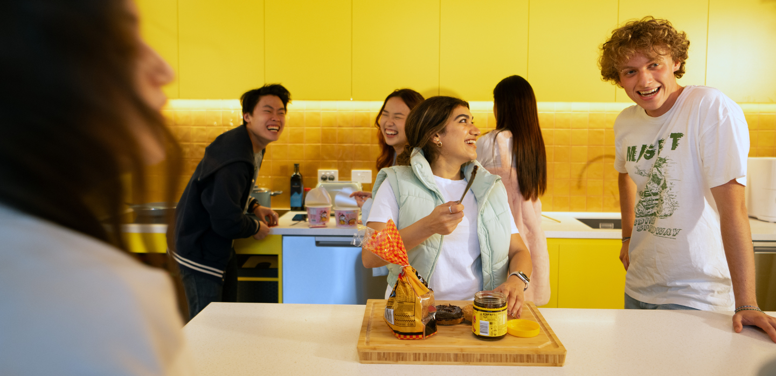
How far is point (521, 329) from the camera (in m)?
1.042
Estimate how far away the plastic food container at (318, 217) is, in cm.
242.2
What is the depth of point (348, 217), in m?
2.447
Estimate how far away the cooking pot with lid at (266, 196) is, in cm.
284.0
